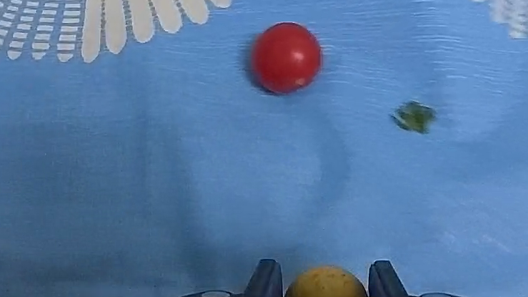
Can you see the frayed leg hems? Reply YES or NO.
NO
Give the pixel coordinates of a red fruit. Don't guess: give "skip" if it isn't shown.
(287, 57)
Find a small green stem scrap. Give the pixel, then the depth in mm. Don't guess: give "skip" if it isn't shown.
(414, 118), 241 millimetres
